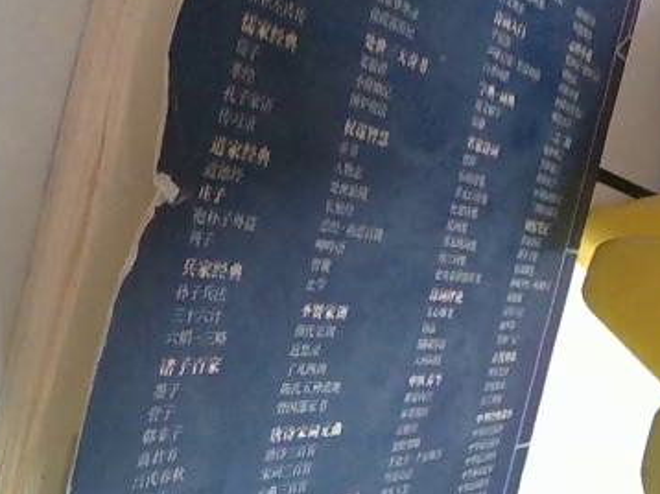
Need the farther of the book at (338, 244) and the surface at (496, 146) from the camera. Return JSON.
=> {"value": "surface at (496, 146)"}
depth check: the surface at (563, 218) vs the surface at (338, 297), which is farther
Return JSON.
=> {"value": "surface at (563, 218)"}
camera to the surface at (448, 177) distance pls
(in mm) Return JSON.
=> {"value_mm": 139}
in the picture how much farther away the surface at (436, 400) is than the surface at (174, 102)
(in mm) Return JSON.
=> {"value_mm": 56}
From where this photo was taken, how far away is the surface at (349, 207), in mm? Return JSON.
=> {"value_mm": 123}
Work out how far the book at (338, 244) is from the surface at (496, 146). (in mm) Return JSON.
=> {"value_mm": 46}
